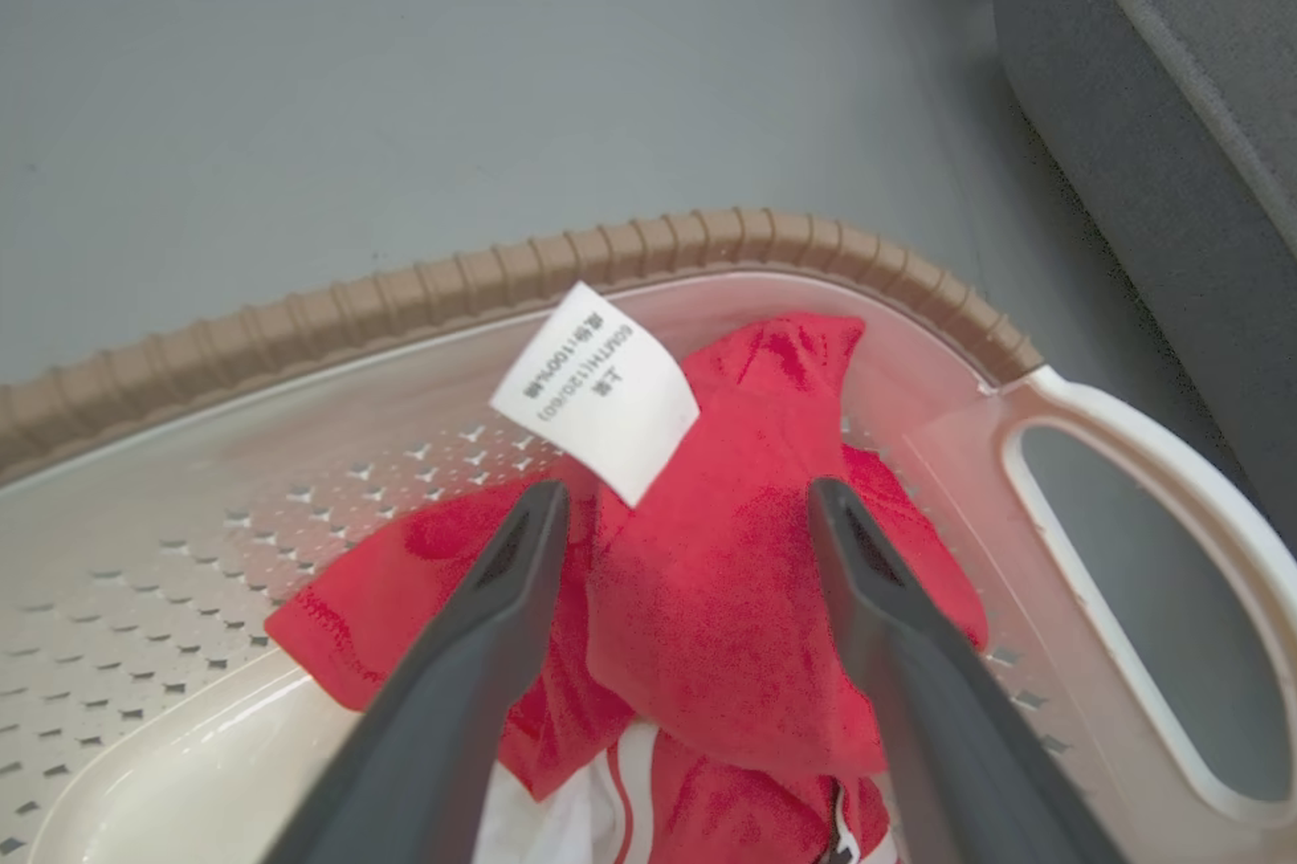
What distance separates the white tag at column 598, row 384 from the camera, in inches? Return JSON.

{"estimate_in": 4.0}

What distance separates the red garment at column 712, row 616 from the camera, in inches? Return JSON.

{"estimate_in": 4.2}

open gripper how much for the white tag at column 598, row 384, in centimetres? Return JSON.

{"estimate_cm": 2.9}

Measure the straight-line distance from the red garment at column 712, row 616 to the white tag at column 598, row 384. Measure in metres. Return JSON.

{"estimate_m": 0.042}

